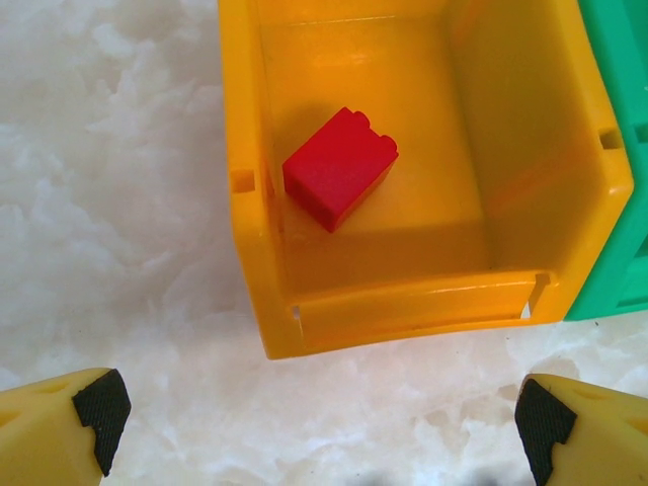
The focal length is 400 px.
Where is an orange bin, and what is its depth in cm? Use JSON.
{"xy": [482, 233], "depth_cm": 19.3}
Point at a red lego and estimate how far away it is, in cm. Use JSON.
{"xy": [336, 169], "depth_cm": 16.4}
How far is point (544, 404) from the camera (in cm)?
8.3
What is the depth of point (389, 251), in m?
0.191
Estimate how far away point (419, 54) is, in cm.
21.0
